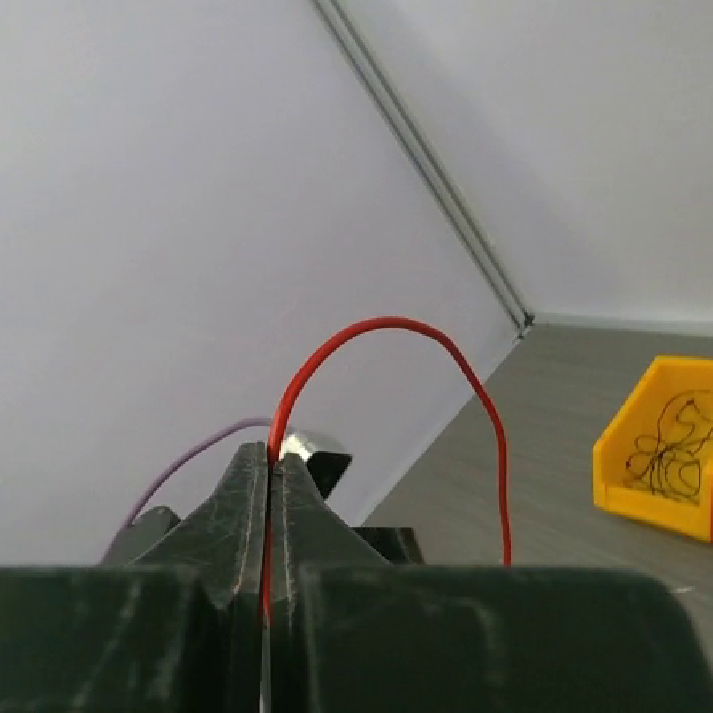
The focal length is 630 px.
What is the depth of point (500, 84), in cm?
76.8
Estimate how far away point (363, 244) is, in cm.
93.8
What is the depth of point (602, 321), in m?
0.931
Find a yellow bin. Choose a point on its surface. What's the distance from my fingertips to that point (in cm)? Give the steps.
Where the fingertips would meet: at (269, 460), depth ≈ 14.9 cm
Yellow bin: at (659, 453), depth ≈ 67.7 cm
Forward = object depth − fingertip depth = 67.7 − 14.9 = 52.8 cm
Right of the fingertips ≈ 41.2 cm
Down from the fingertips ≈ 5.7 cm
Straight-line distance = √(forward² + right² + down²) = √(52.8² + 41.2² + 5.7²) = 67.2 cm
